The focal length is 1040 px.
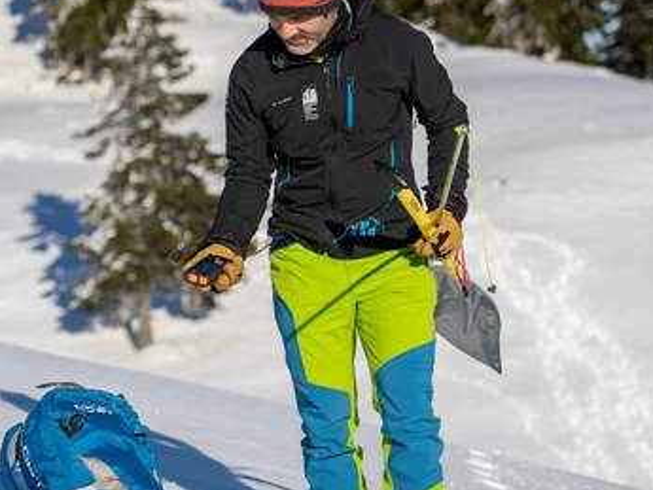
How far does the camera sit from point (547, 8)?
44498mm

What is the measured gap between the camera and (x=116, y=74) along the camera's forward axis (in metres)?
22.0

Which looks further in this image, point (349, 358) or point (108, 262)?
point (108, 262)

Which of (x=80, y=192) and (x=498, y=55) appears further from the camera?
(x=498, y=55)

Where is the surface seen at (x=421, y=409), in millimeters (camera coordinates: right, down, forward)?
(347, 611, 3893)

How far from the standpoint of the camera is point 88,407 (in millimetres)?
4261

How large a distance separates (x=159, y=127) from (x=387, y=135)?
18548 mm

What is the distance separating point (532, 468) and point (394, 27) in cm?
578

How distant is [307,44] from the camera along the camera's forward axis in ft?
12.7

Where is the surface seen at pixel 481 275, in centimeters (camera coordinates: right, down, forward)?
(338, 67, 2316)

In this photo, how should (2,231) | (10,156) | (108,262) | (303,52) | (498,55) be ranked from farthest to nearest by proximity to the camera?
(498,55)
(10,156)
(2,231)
(108,262)
(303,52)

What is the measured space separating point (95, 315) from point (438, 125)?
20669mm

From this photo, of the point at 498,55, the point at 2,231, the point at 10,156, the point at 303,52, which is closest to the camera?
the point at 303,52

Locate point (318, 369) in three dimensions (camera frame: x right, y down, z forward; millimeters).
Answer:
(-31, 474, 3954)

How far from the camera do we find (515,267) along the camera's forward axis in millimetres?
24317

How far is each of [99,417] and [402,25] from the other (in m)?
1.96

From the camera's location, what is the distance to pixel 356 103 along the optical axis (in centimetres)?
396

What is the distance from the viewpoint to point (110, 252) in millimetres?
21741

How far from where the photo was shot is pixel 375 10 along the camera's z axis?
4.08m

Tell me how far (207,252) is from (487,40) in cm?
4675

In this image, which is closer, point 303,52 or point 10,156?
point 303,52

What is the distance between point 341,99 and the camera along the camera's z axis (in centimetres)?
395

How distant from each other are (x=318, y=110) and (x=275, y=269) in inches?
25.7
